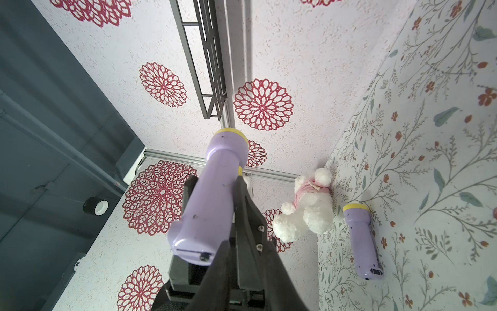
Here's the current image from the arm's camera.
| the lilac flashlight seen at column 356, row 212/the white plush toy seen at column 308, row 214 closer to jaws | The lilac flashlight. |
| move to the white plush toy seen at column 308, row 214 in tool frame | 15.9 cm to the right / 25.0 cm down / 27.9 cm forward. |
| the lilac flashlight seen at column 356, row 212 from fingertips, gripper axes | 22.0 cm to the right / 16.9 cm down / 20.3 cm forward. |
